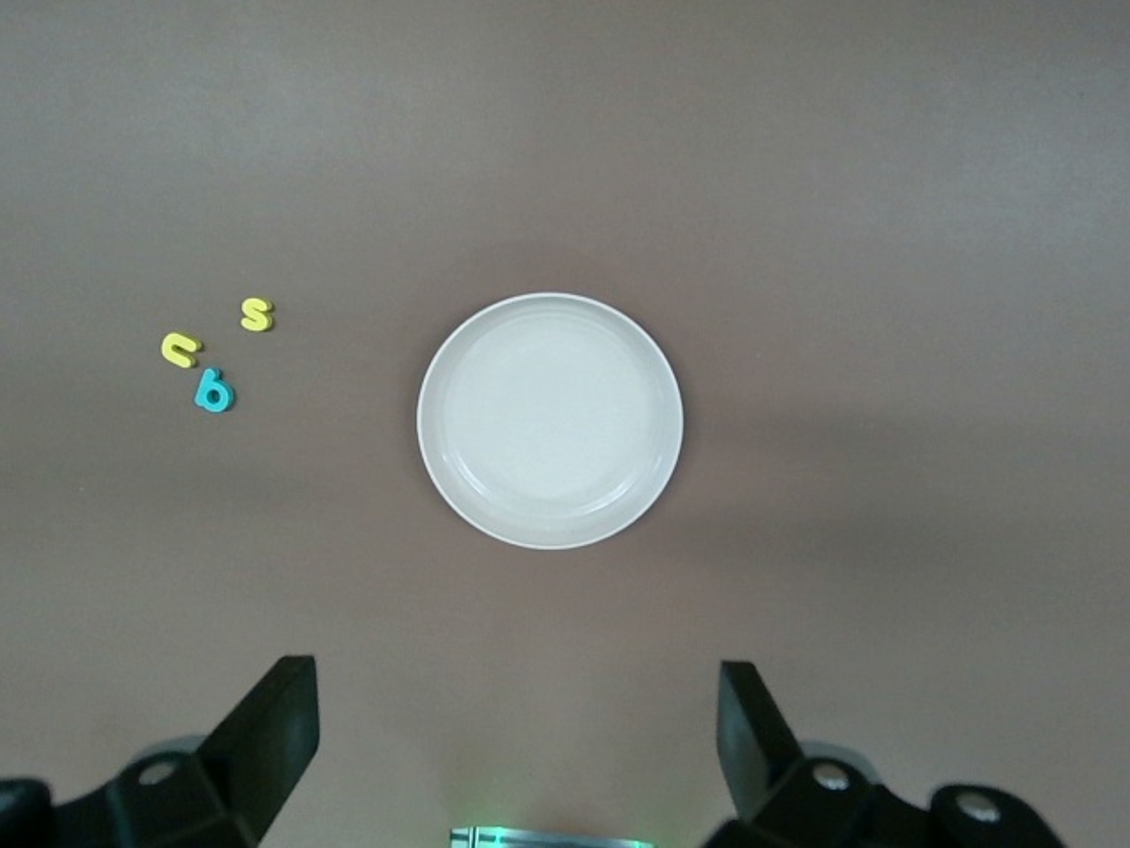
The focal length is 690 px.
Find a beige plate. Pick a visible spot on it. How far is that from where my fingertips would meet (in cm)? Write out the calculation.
Where the fingertips would meet: at (524, 675), depth ≈ 16.4 cm
Beige plate: at (548, 419), depth ≈ 53.2 cm
Ahead = object depth - fingertip depth = 53.2 - 16.4 = 36.8 cm
Right of the fingertips ≈ -0.6 cm
Down from the fingertips ≈ -6.5 cm
Distance = √(ahead² + right² + down²) = √(36.8² + (-0.6)² + (-6.5)²) = 37.4 cm
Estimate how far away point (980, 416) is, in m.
0.529
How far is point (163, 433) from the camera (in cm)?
54.4
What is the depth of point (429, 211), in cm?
49.6
